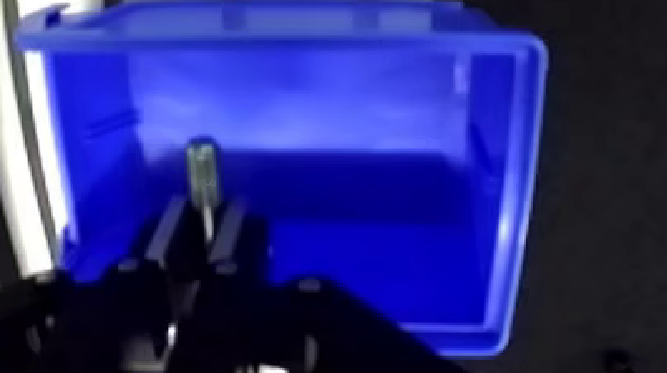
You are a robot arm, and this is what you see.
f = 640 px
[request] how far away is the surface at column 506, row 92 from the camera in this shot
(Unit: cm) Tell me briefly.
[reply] I'd say 17.9 cm.
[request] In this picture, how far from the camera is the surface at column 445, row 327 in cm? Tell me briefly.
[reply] About 20.3 cm.
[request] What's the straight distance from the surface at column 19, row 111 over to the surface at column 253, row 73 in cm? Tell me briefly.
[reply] Roughly 11.2 cm.
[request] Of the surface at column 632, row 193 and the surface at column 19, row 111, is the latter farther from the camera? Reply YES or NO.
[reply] NO
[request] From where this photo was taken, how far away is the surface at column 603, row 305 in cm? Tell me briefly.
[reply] It's roughly 138.7 cm from the lens.
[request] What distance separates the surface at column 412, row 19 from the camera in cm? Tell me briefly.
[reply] Close to 18.4 cm.
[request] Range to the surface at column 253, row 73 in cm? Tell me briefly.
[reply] Looks like 24.2 cm.
